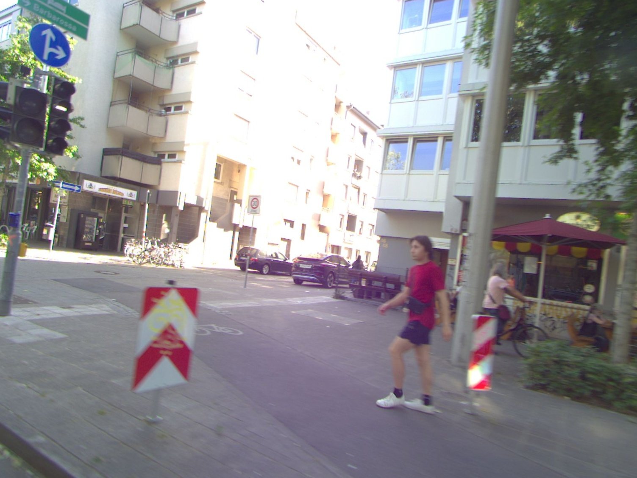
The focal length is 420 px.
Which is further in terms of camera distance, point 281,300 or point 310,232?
point 310,232

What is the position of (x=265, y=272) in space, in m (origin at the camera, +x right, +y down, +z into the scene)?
(-3.07, 1.86, 23.67)

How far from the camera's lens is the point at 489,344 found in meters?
4.38

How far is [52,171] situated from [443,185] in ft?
54.2

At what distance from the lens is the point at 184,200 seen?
2330 cm

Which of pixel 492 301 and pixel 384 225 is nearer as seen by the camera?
pixel 492 301

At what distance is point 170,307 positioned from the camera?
27.4ft

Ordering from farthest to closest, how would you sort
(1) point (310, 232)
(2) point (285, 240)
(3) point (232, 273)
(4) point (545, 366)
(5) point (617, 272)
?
(1) point (310, 232), (2) point (285, 240), (3) point (232, 273), (5) point (617, 272), (4) point (545, 366)

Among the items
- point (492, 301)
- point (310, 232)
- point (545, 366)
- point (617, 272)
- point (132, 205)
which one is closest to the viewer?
point (545, 366)

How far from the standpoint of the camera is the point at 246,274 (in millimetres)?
22455

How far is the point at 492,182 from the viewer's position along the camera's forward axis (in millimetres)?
6653

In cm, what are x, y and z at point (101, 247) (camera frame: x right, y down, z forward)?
(-1234, 44, 2343)

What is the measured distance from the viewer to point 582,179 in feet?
33.6

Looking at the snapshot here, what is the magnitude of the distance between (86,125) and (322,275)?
50.2 ft

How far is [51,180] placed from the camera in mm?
18030

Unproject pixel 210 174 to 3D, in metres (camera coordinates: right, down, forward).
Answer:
(-6.44, -3.70, 24.75)

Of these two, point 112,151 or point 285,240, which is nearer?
point 112,151

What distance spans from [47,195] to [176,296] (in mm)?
18707

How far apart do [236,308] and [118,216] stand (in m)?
17.6

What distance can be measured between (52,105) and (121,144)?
19.9 metres

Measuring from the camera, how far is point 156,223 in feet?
77.8

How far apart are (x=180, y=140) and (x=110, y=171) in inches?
161

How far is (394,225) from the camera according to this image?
17266 mm
